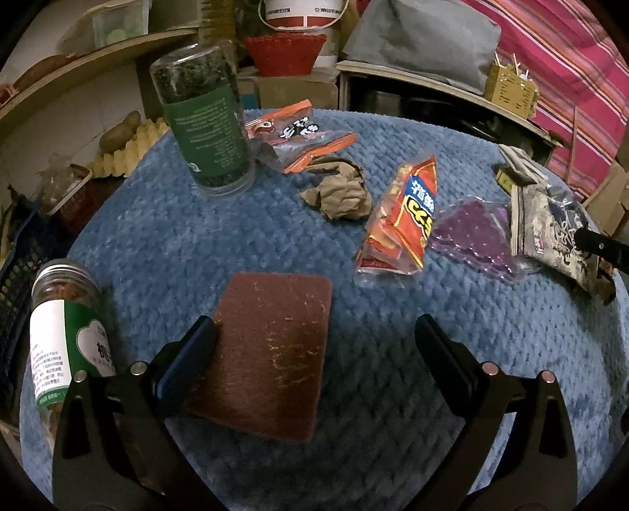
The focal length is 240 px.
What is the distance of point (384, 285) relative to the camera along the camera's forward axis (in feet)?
0.458

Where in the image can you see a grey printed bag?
[550, 232]

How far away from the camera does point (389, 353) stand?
114 mm

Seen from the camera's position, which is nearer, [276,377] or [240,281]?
[276,377]

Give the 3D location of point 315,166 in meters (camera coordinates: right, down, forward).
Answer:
(0.001, -0.064, 0.177)

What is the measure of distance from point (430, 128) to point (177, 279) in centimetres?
34.1

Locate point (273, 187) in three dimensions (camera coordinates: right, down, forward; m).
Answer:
(-0.034, -0.053, 0.196)

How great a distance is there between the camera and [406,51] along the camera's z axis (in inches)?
20.36

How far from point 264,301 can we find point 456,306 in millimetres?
114

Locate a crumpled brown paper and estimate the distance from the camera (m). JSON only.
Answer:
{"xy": [340, 195], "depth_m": 0.152}

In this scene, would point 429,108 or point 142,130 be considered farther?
point 429,108

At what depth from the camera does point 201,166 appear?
0.165 meters

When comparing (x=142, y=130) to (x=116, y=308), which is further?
(x=142, y=130)

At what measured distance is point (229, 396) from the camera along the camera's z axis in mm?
85

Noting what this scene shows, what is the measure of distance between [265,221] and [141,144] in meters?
0.525

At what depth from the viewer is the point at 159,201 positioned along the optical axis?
187mm

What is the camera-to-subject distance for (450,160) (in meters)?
0.235

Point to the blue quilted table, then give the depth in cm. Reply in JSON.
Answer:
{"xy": [197, 244], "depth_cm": 15.7}

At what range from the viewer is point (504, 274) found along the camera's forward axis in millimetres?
141

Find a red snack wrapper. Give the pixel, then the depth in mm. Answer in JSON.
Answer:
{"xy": [405, 220], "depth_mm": 129}

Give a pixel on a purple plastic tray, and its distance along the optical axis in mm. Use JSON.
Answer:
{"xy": [476, 236], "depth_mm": 160}

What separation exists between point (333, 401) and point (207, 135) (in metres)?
0.176
